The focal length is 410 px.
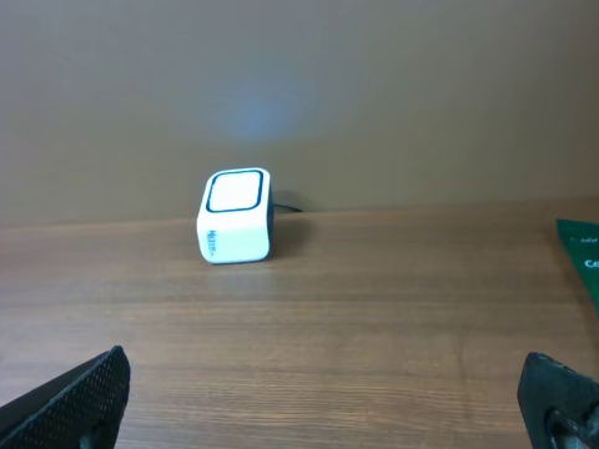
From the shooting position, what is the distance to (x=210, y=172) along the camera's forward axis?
64.2cm

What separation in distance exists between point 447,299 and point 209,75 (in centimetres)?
43.3

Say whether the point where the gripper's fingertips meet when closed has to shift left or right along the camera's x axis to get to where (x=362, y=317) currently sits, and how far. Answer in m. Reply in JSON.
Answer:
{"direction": "right", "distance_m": 0.057}

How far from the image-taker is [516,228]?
51.2cm

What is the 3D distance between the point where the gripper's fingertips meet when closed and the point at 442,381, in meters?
0.261

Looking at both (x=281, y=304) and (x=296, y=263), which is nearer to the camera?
(x=281, y=304)

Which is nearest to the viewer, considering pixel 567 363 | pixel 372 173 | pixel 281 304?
pixel 567 363

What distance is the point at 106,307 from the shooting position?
1.560 ft

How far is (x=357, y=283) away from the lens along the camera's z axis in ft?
1.484

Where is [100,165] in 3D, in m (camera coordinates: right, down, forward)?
(-0.317, -0.095, 0.665)

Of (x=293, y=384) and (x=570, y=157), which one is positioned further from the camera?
(x=570, y=157)

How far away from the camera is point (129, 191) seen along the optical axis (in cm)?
68.0

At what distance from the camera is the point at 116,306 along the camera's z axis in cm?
47.5

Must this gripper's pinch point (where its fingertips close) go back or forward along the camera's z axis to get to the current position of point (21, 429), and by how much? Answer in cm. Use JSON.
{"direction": "back", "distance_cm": 2.9}

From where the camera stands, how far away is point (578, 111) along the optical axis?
1.697 feet

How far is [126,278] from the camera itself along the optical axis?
20.84 inches

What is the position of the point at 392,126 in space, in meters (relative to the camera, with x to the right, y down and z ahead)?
(0.132, -0.139, 0.566)

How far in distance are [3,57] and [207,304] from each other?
49.0cm

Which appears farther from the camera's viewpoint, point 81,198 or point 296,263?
point 81,198

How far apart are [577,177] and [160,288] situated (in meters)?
0.589

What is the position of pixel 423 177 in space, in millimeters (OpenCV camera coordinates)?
(186, -70, 593)

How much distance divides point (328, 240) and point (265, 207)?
0.329 feet

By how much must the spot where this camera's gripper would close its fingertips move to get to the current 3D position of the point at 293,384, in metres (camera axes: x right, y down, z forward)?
(-0.010, 0.098, 0.240)

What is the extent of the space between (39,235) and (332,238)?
19.70 inches

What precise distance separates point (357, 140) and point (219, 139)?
0.207 m

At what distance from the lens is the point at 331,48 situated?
0.531 metres

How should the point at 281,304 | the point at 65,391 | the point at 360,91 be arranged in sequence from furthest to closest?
the point at 360,91, the point at 281,304, the point at 65,391
